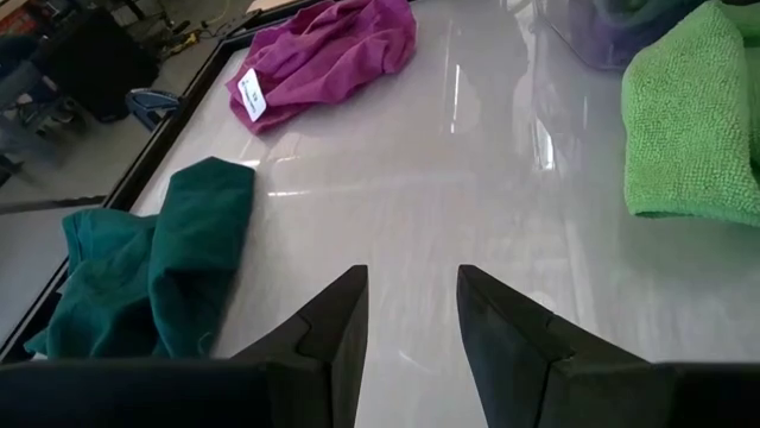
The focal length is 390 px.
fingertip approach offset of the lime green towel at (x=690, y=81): 10.8 cm
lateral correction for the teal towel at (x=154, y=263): left
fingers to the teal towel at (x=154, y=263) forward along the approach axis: 13.0 cm
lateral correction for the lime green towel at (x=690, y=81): right
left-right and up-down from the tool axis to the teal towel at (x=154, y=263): left 16.1 cm; down 5.9 cm
